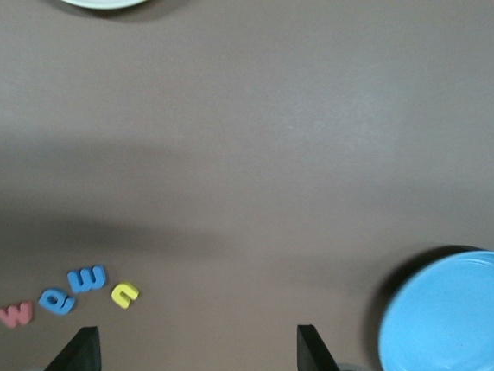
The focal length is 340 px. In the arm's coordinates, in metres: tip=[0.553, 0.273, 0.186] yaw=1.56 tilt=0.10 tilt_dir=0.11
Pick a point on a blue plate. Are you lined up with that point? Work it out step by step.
Blue plate: at (448, 333)
Where the gripper would land: (207, 227)
Gap right in the image: about 0.277 m
Gap up in the image: about -0.132 m
Image right, in the arm's axes = (cos(yaw), sin(yaw)) = (cos(1.56), sin(1.56)) = (0.011, 1.000)
Image up, in the arm's axes = (-sin(yaw), cos(yaw)) = (-1.000, 0.011)
Move = gap right * image right + gap up * image up = 0.277 * (0.011, 1.000) + (-0.132) * (-1.000, 0.011) = (0.135, 0.276) m
Goal = tip + move = (0.553, 0.273) + (0.135, 0.276) = (0.688, 0.549) m
Length of the move = sqrt(0.135^2 + 0.276^2) = 0.307 m
Lined up (within 0.02 m)? 0.307 >= 0.02, so no
